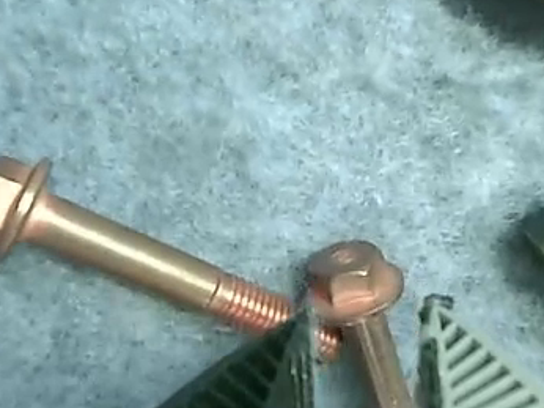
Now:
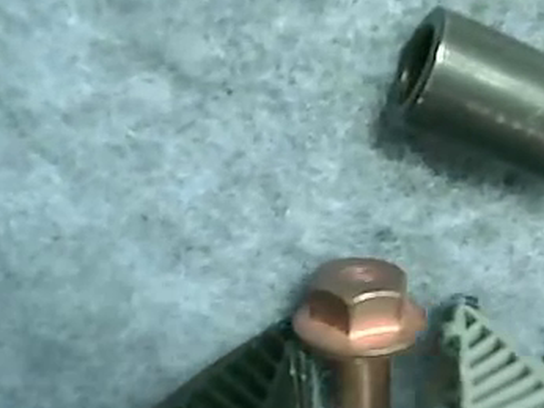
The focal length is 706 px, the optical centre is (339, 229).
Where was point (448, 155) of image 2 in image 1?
[503, 18]
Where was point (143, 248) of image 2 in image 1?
[245, 67]
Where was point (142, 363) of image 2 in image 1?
[232, 169]
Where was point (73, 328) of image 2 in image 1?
[180, 132]
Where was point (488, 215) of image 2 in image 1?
[529, 73]
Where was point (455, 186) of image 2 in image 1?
[503, 47]
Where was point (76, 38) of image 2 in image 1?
out of view
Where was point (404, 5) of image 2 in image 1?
out of view
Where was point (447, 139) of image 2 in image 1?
out of view
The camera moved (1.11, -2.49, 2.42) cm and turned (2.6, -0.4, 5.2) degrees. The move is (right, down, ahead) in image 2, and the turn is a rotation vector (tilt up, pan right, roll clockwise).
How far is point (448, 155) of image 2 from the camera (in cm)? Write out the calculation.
In image 1: (503, 18)
Lens distortion: small
With the camera's turn undone = (503, 18) rotated by (-2.6, 0.4, -5.2) degrees = (488, 38)
Disparity in y = 38 - 155 = -117 px
Pixels from centre = 38 - 229 = -191 px
Depth = (focal length * move down - pixels from centre * move ahead) / disparity = (706 * (-2.49) - (-191) * 2.42) / (-117) = (-1757.94 - (-462.22)) / (-117) = -1295.72 / (-117) = 11.1 cm
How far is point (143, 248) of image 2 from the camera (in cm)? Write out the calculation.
In image 1: (245, 67)
Lens distortion: small
With the camera's turn undone = (245, 67) rotated by (-2.6, 0.4, -5.2) degrees = (238, 109)
Disparity in y = 109 - 248 = -139 px
Pixels from centre = 109 - 229 = -120 px
Depth = (focal length * move down - pixels from centre * move ahead) / disparity = (706 * (-2.49) - (-120) * 2.42) / (-139) = (-1757.94 - (-290.4)) / (-139) = -1467.54 / (-139) = 10.6 cm
